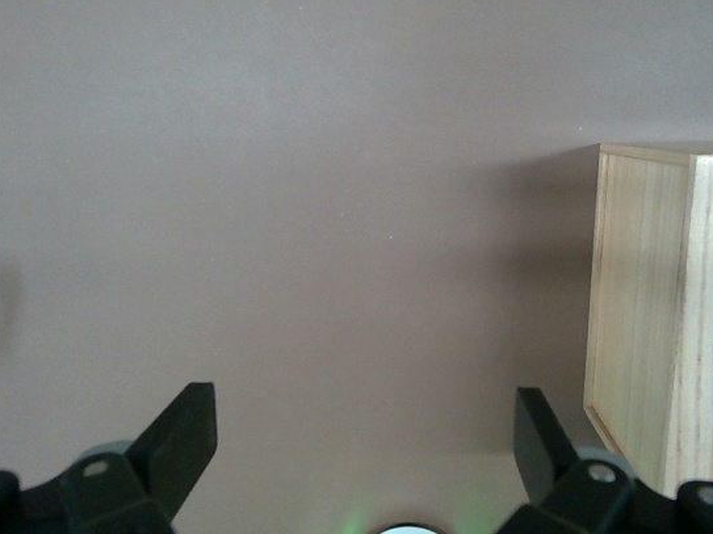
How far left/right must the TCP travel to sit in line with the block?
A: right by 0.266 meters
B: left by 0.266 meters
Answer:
A
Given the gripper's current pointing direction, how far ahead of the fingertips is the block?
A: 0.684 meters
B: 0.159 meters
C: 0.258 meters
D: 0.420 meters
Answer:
C
